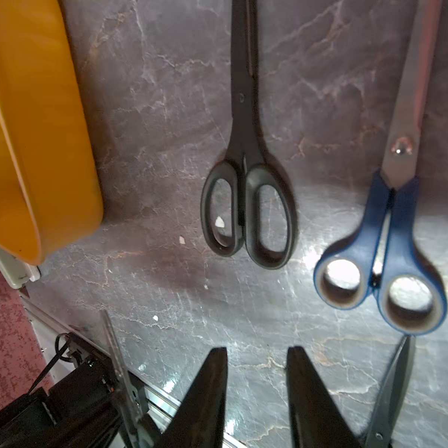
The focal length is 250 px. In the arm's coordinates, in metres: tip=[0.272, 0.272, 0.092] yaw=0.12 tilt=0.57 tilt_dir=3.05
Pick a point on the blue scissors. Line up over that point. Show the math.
Blue scissors: at (395, 184)
Spot straight below the gripper: (317, 273)
Error right in the image ~ 0.033 m
Error up in the image ~ 0.054 m
Image right, in the arm's axes = (cos(yaw), sin(yaw)) = (cos(0.12), sin(0.12)) = (0.993, 0.120)
Image up, in the arm's axes = (-sin(yaw), cos(yaw)) = (-0.120, 0.993)
Move = error right * image right + error up * image up = 0.033 * (0.993, 0.120) + 0.054 * (-0.120, 0.993) = (0.026, 0.058) m
Goal = tip + move = (0.272, 0.272) + (0.026, 0.058) = (0.298, 0.330) m
Distance to move = sqrt(0.026**2 + 0.058**2) = 0.064 m
Lined up to begin with (within 0.02 m)? 0.064 >= 0.02, so no
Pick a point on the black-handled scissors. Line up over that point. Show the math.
Black-handled scissors: at (243, 168)
Spot straight below the gripper: (317, 273)
Error right in the image ~ -0.052 m
Error up in the image ~ 0.054 m
Image right, in the arm's axes = (cos(yaw), sin(yaw)) = (cos(0.12), sin(0.12)) = (0.993, 0.120)
Image up, in the arm's axes = (-sin(yaw), cos(yaw)) = (-0.120, 0.993)
Move = error right * image right + error up * image up = -0.052 * (0.993, 0.120) + 0.054 * (-0.120, 0.993) = (-0.058, 0.047) m
Goal = tip + move = (0.272, 0.272) + (-0.058, 0.047) = (0.214, 0.319) m
Distance to move = sqrt((-0.058)**2 + 0.047**2) = 0.075 m
Lined up to begin with (within 0.02 m)? 0.075 >= 0.02, so no
